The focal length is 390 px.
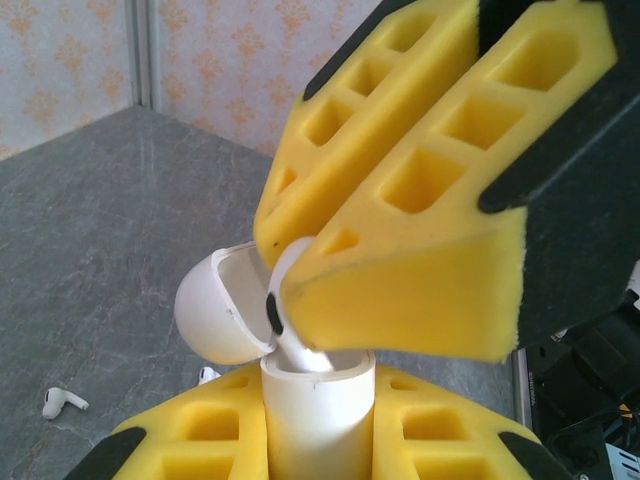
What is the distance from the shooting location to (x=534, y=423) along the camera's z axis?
400 millimetres

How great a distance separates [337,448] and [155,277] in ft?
1.357

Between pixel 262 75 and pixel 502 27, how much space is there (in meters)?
0.655

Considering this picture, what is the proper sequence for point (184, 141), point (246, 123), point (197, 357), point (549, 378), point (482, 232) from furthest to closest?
point (246, 123), point (184, 141), point (549, 378), point (197, 357), point (482, 232)

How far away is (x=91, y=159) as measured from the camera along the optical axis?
1.876 ft

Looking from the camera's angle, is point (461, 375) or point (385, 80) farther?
point (461, 375)

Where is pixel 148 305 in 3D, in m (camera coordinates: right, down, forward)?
(-0.173, 0.067, 0.408)

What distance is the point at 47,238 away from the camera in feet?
1.457

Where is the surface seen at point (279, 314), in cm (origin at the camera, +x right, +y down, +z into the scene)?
(-0.6, 1.3, 7.0)

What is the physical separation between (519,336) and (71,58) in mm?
733

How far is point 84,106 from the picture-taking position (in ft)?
2.146

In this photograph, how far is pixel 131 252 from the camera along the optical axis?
17.97 inches

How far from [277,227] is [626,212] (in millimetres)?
54

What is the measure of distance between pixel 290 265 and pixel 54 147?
25.49 inches

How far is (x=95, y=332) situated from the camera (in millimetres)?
372

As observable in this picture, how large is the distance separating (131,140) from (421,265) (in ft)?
2.226

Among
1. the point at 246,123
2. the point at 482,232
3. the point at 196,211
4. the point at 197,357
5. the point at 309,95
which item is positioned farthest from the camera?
the point at 246,123

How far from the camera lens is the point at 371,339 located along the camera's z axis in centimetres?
6.5

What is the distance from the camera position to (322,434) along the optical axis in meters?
0.064

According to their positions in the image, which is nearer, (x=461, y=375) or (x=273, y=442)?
(x=273, y=442)

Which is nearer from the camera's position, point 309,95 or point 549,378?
point 309,95

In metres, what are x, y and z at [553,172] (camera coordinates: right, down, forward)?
(0.027, -0.008, 0.044)

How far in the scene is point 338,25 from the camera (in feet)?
1.916
